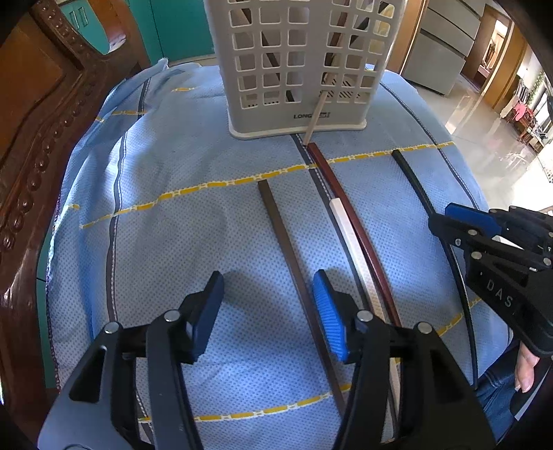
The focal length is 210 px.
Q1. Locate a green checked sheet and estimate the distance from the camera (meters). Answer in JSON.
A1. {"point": null, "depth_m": null}

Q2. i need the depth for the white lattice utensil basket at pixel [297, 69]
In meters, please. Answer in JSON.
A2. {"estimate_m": 0.123}

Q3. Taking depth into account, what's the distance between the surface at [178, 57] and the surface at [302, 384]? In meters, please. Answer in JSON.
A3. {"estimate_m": 1.696}

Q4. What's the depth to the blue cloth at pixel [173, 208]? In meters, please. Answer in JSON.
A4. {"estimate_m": 0.144}

